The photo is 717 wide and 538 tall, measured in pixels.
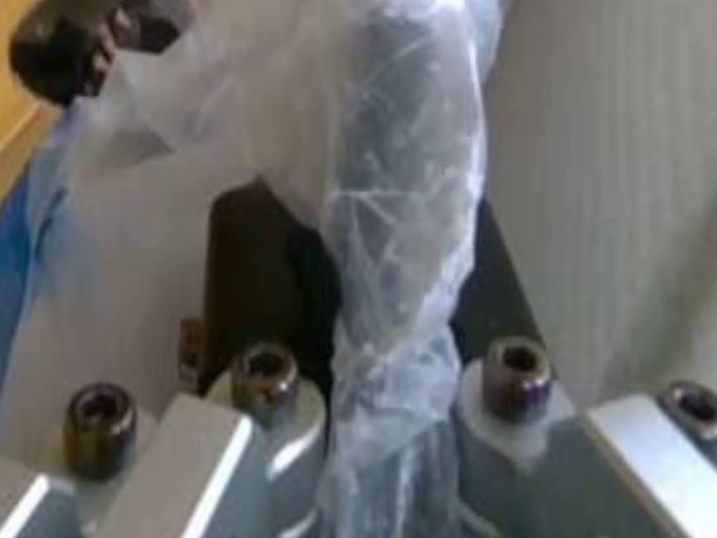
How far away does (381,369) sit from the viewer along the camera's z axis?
4.14 inches

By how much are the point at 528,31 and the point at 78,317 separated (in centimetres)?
8.7

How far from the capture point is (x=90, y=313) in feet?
0.454

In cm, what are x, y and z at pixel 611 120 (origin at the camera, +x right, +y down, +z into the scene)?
(3.9, -1.8, 13.3)

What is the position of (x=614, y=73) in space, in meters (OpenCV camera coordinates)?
(0.040, -0.023, 0.134)

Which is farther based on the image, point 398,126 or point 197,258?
point 197,258

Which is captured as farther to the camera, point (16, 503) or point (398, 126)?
point (398, 126)

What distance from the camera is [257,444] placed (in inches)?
3.59

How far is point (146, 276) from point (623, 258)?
0.075m

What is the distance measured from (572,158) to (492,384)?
1.75 inches

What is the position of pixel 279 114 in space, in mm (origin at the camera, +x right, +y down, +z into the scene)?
(-12, -18, 126)

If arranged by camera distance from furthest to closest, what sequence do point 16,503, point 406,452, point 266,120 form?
point 266,120
point 406,452
point 16,503

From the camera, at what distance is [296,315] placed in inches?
4.37

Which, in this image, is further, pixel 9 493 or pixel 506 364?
pixel 506 364

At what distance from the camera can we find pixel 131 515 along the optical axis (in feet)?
0.260

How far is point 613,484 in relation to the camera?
87 millimetres

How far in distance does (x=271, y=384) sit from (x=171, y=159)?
54 millimetres

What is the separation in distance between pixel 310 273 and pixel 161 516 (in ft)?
0.139

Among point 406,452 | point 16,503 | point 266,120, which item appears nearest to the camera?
point 16,503

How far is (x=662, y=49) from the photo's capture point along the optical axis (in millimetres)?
129

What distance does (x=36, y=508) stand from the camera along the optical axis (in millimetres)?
81

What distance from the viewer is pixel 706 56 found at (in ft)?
0.407
